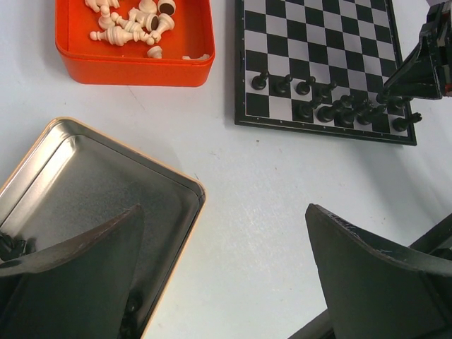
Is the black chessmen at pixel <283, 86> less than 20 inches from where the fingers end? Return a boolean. True
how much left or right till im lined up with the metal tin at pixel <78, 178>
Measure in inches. left by 6.8
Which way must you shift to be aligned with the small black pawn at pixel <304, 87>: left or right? right
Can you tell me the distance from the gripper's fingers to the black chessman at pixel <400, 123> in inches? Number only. 16.5
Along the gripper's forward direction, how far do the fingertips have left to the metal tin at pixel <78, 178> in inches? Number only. 4.6
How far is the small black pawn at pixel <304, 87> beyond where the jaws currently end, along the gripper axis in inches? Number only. 10.8
